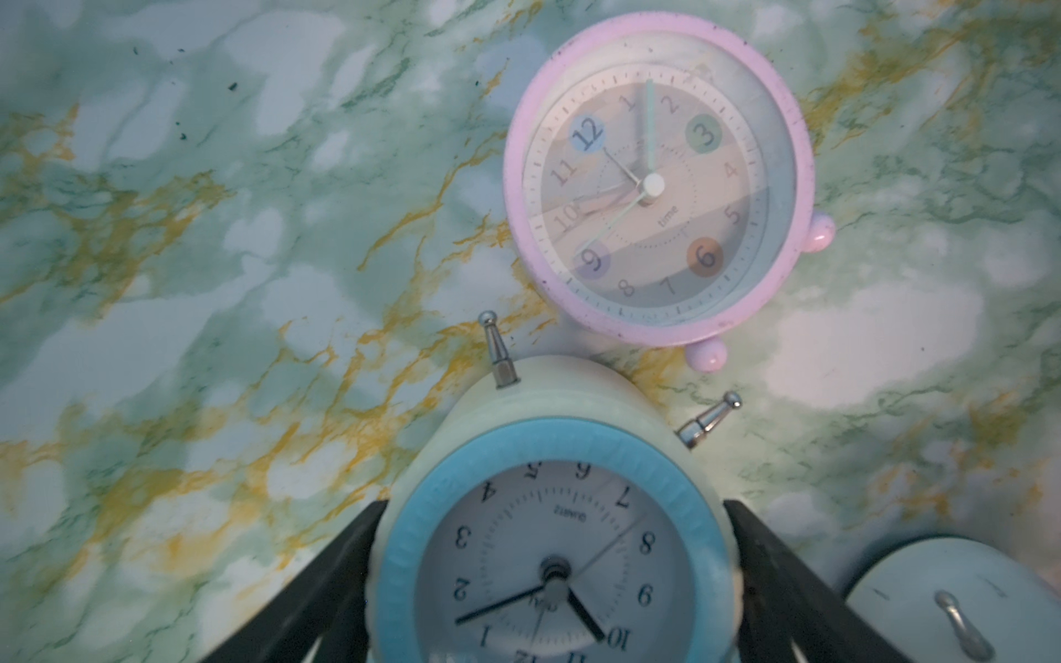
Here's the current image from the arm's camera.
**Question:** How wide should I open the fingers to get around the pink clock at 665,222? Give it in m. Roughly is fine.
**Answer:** 0.09 metres

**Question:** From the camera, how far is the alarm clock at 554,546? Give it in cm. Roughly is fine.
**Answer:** 8 centimetres

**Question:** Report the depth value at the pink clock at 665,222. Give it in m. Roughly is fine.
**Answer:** 0.11 metres

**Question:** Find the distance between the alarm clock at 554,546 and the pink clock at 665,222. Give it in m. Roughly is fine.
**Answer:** 0.09 metres

